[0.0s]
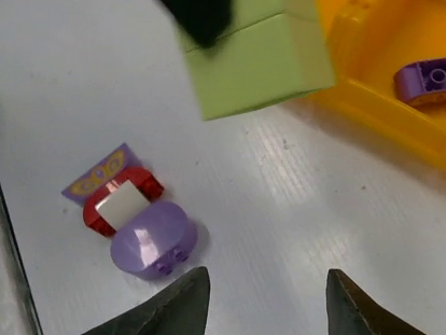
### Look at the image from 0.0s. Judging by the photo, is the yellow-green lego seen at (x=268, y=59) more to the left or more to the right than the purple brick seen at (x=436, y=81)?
Left.

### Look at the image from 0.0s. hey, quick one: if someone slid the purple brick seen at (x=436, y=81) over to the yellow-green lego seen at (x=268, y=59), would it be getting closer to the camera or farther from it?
Closer.

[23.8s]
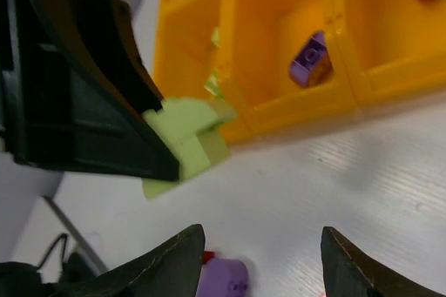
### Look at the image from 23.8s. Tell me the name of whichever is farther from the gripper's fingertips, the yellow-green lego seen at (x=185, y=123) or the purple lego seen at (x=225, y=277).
The purple lego.

